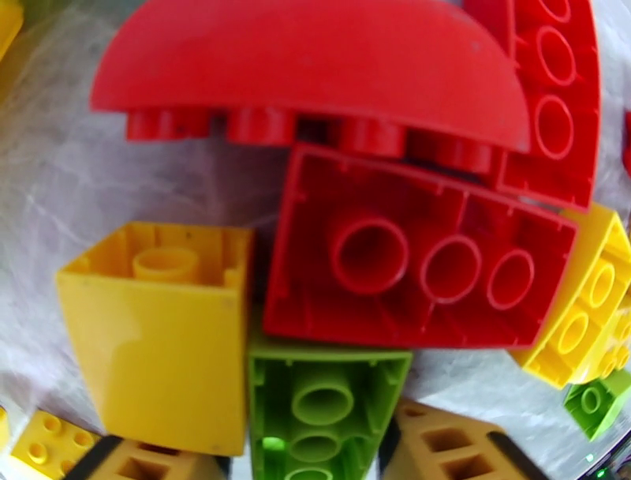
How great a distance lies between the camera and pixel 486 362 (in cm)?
9.2

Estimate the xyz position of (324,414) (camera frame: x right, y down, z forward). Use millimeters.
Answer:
(4, 36, 65)

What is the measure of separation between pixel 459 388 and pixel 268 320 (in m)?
0.079

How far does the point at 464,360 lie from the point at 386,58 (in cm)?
9.0

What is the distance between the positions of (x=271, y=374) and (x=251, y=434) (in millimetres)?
16

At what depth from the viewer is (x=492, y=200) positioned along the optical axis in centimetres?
5.4

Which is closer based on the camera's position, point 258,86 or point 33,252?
point 258,86

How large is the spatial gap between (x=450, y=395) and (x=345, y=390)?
0.184ft

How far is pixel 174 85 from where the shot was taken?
3.4 centimetres

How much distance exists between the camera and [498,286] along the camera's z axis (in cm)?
6.1

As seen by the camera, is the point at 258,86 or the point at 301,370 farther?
the point at 301,370

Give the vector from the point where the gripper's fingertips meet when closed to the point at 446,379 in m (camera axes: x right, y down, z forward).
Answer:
(0.043, -0.006, 0.003)

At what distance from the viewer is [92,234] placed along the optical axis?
0.070 meters

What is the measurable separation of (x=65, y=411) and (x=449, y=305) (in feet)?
0.460

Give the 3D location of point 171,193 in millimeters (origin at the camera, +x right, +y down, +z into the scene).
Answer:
(-30, -12, 69)

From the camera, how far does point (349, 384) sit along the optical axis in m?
0.071

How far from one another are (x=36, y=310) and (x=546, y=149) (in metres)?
0.142

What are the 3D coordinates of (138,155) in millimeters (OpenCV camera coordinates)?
(-38, -21, 66)

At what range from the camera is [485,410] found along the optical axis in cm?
10.1

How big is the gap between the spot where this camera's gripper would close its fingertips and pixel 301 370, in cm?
3.4

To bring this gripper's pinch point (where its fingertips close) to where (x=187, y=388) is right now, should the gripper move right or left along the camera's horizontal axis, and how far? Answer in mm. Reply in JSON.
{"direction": "left", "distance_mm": 22}

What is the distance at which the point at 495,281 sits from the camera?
0.062m

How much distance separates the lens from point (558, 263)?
0.057 meters

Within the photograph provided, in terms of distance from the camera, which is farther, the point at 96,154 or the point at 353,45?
the point at 96,154
